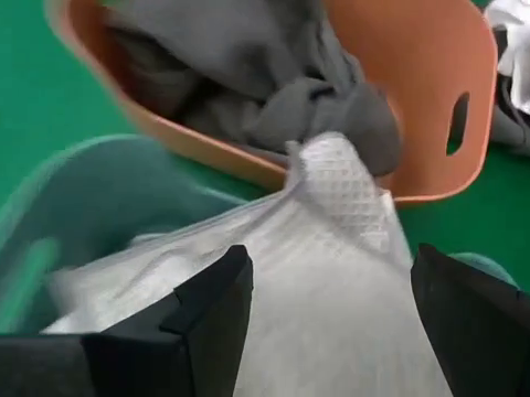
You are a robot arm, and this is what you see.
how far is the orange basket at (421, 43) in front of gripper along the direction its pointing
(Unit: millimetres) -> Approx. 252 mm.
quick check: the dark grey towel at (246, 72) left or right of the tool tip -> My answer: left.
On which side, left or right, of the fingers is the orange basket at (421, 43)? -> Right!
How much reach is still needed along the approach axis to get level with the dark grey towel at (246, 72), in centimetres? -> I'd say 17.1 cm.
